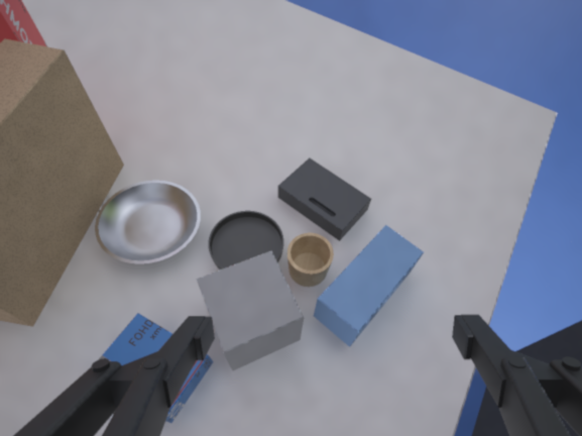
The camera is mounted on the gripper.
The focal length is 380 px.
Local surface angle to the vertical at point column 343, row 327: 1°
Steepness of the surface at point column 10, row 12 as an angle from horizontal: 90°
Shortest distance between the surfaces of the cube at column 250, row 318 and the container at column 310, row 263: 1.5 centimetres
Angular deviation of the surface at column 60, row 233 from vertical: 0°
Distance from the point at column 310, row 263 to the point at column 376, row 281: 7.3 centimetres
